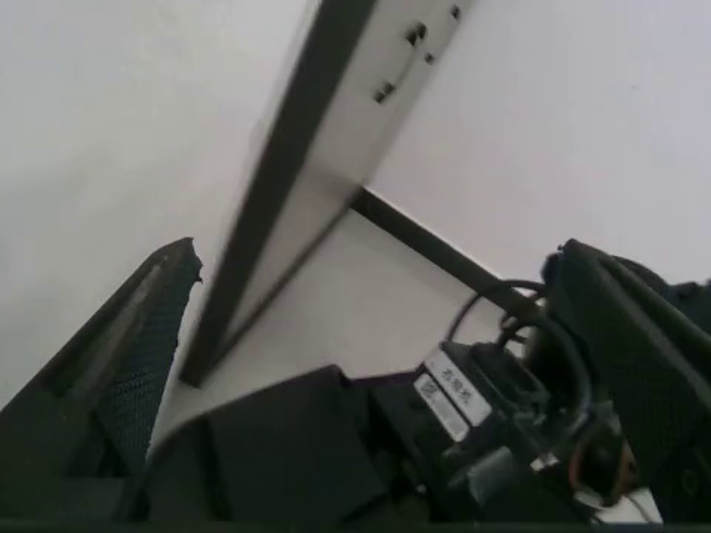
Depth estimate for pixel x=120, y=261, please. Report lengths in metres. 0.291 m
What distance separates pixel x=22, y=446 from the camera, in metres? 0.073 m
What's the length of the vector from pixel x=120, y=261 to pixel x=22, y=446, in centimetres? 23.8 cm
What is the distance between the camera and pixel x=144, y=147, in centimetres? 26.7 cm
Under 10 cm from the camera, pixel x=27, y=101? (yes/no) No
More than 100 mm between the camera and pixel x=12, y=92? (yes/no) Yes
